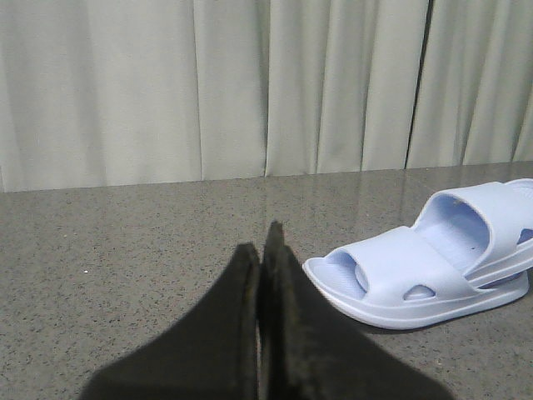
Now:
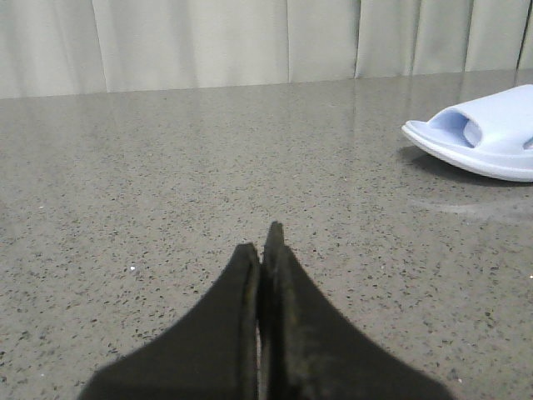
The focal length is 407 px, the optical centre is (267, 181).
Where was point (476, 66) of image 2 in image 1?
[371, 166]
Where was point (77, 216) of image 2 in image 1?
out of view
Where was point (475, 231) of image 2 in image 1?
out of view
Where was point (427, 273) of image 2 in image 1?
out of view
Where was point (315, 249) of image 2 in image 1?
out of view
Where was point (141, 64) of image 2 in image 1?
[44, 162]
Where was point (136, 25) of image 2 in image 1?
[39, 125]
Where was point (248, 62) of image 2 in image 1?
[161, 161]
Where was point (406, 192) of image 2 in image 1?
hidden
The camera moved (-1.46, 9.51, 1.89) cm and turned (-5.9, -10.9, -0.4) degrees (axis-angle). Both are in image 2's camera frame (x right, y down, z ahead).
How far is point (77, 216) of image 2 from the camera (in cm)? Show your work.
In image 1: out of view, so can't triangulate
Depth ≈ 32.4 cm
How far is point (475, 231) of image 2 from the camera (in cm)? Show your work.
In image 1: out of view, so can't triangulate
Depth ≈ 27.6 cm
